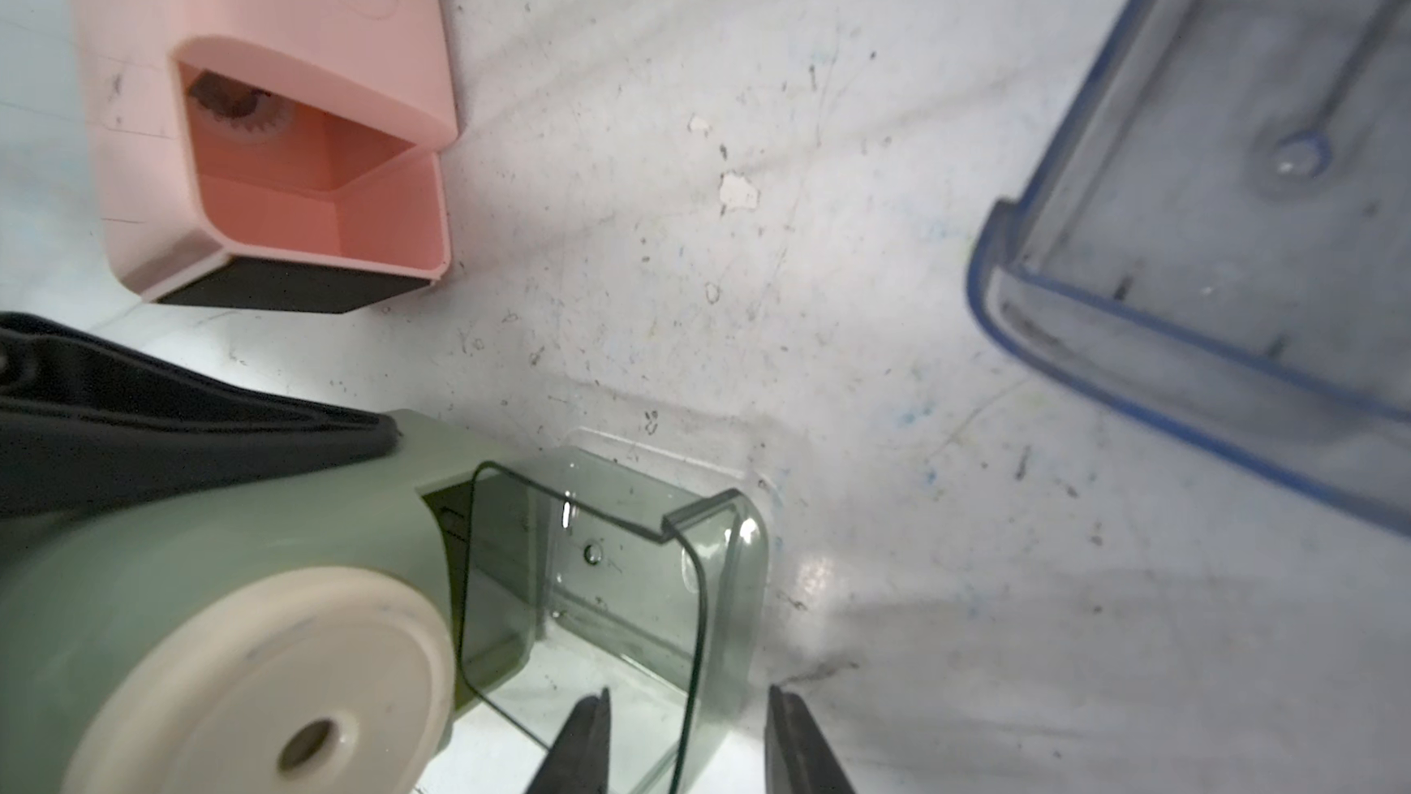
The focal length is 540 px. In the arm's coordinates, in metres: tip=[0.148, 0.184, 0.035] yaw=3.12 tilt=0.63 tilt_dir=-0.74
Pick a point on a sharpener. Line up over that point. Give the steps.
Sharpener: pixel (208, 601)
Going straight down, the gripper lands at: (732, 676)
Offset right in the image ~ -0.051 m
Offset up in the image ~ 0.027 m
Image right, in the arm's axes = (cos(yaw), sin(yaw)) = (cos(3.12), sin(3.12)) = (-1.000, 0.022)
Image up, in the arm's axes = (-sin(yaw), cos(yaw)) = (-0.022, -1.000)
Move = offset right * image right + offset up * image up = -0.051 * (-1.000, 0.022) + 0.027 * (-0.022, -1.000) = (0.050, -0.028) m
Target = tip + move = (0.148, 0.184) + (0.050, -0.028) = (0.198, 0.156) m
Distance to move = sqrt(0.050**2 + (-0.028)**2) = 0.057 m
Lined up before moving (within 0.02 m)? 0.057 >= 0.02, so no
